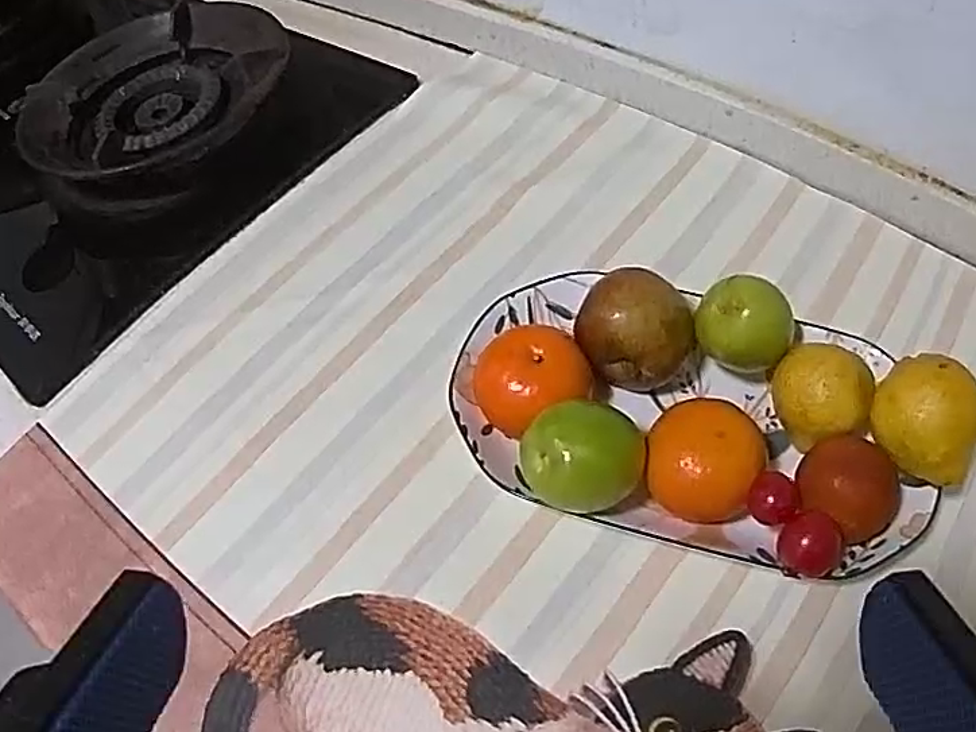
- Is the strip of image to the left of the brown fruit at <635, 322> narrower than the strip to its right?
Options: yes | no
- no
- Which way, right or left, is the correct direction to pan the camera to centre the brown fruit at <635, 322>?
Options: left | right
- right
